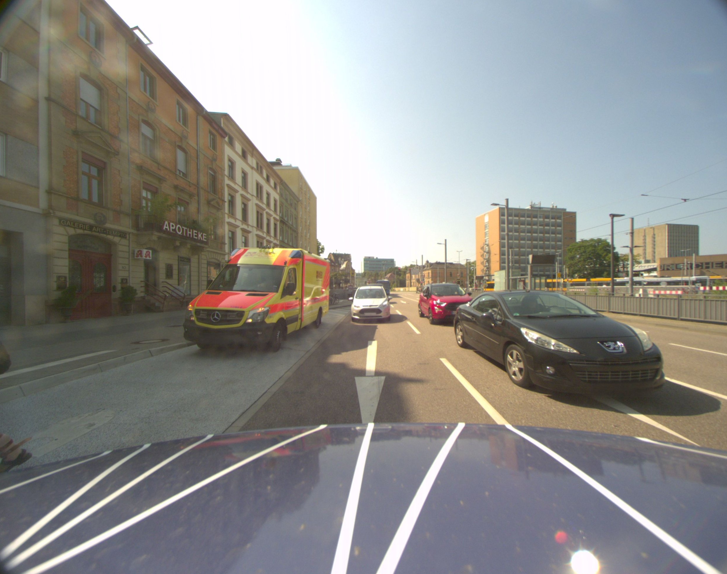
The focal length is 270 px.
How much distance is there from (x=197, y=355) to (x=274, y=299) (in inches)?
86.4

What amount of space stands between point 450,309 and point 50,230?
1629 centimetres

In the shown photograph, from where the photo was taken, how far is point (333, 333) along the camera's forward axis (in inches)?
388

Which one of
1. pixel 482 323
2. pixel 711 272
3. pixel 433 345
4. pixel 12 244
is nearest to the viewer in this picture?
pixel 482 323

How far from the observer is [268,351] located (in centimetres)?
609

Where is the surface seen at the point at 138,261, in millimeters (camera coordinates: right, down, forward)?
(-12591, -1405, 15506)

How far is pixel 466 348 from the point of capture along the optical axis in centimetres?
573

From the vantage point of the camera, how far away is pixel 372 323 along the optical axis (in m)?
12.1

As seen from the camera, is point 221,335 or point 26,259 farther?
point 26,259

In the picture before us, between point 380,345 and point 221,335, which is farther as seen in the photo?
point 380,345

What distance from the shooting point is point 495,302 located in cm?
496

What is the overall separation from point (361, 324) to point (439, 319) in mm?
3484

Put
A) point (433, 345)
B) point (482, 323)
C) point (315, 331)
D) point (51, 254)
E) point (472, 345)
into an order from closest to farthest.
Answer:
1. point (482, 323)
2. point (472, 345)
3. point (433, 345)
4. point (315, 331)
5. point (51, 254)

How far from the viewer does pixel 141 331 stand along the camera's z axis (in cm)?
1020

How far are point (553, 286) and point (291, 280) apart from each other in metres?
74.7

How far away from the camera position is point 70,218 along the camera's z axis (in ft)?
39.1

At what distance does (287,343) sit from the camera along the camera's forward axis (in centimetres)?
794

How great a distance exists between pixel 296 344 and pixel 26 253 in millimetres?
11688

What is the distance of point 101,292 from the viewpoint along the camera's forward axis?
14147mm

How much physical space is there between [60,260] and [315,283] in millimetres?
11308

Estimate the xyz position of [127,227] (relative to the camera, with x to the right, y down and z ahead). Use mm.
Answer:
(-12505, -3152, 14704)

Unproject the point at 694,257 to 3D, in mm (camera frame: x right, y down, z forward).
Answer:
(69800, -6152, 53908)

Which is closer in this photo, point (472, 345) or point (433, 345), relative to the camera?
point (472, 345)
